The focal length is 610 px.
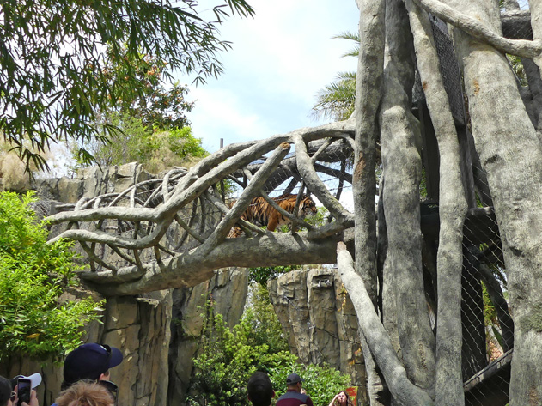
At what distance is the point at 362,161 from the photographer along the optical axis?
4044 millimetres

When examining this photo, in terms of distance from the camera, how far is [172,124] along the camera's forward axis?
18.0m

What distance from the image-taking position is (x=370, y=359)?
12.0ft

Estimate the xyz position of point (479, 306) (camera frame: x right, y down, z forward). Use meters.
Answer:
(1.53, 0.75, 4.38)

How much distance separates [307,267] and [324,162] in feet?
26.6

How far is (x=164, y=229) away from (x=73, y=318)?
1216 mm

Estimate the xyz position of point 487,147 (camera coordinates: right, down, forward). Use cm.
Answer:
(111, -29, 303)

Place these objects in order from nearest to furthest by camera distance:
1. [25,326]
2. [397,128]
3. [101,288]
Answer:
[397,128] → [25,326] → [101,288]

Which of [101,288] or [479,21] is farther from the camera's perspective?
[101,288]

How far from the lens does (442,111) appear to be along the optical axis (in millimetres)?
3512

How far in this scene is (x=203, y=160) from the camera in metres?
6.37

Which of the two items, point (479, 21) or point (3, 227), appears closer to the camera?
point (479, 21)

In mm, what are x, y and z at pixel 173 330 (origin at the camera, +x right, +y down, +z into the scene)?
(-1891, 2484, 12206)

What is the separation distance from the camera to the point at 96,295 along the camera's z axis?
8.00 m

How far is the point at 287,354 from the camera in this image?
43.3ft

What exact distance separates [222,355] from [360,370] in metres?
2.83

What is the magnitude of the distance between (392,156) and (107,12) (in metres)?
2.50

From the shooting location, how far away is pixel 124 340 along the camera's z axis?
851 centimetres

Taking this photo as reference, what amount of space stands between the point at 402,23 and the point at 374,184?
1146mm

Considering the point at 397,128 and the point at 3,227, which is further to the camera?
the point at 3,227

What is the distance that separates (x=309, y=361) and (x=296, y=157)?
8.96 metres

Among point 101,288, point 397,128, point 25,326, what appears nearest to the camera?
point 397,128

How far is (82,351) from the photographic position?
7.71ft
